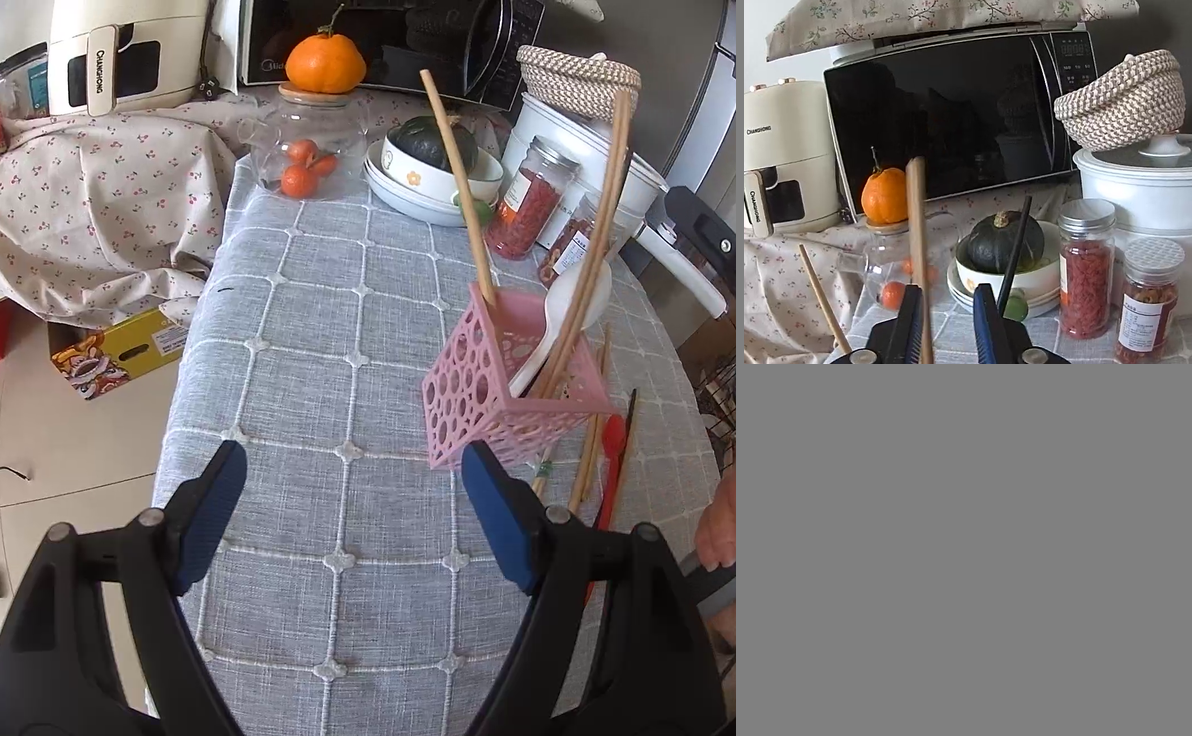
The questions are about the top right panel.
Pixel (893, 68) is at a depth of 47.5 cm.
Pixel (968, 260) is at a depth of 41.1 cm.
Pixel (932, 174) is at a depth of 52.6 cm.
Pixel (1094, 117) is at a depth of 35.0 cm.
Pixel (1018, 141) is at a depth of 54.2 cm.
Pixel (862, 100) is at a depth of 47.7 cm.
